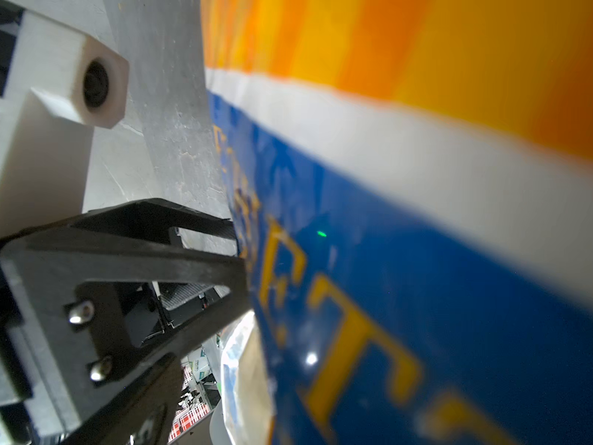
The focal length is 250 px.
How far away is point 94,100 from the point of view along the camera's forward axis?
10.2cm

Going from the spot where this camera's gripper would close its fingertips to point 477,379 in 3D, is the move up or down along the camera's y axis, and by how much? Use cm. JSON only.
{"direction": "up", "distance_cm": 2.6}

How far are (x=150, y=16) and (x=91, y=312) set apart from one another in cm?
26.9

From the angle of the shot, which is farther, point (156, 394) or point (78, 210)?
point (78, 210)

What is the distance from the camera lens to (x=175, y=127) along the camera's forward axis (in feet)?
0.954

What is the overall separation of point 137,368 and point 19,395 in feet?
0.116

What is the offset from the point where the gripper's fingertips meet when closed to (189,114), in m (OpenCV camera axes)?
(-0.101, -0.145, 0.141)

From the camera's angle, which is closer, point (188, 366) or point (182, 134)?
point (182, 134)

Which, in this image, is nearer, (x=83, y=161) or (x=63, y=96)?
(x=63, y=96)

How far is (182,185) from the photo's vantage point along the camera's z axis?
363 mm

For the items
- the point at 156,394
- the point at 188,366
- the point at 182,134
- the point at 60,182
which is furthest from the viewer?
the point at 188,366

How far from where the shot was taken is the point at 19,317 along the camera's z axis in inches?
3.30

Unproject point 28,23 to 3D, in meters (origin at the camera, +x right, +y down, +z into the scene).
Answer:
(-0.095, -0.066, 0.092)

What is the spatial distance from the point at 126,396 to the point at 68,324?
35 mm

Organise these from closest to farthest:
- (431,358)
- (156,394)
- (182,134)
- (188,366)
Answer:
(431,358) → (156,394) → (182,134) → (188,366)

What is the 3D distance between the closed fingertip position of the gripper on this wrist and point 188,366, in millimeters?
1043

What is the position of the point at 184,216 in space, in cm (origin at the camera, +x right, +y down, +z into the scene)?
(-6.6, -0.3, 15.0)

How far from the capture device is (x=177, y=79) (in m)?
0.232

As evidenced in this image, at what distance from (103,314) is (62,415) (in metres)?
0.034

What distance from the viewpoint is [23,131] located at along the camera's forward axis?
3.63 inches

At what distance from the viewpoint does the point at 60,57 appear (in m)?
0.091

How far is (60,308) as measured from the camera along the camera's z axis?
8.6 centimetres

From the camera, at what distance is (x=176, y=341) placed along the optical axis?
9.9 cm

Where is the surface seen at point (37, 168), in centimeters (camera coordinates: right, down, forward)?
(-9.9, -2.0, 9.9)

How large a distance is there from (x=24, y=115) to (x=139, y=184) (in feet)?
1.972

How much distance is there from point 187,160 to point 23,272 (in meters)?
0.231

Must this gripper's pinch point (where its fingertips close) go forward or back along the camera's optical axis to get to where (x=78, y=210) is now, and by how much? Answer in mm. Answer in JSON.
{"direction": "forward", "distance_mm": 25}
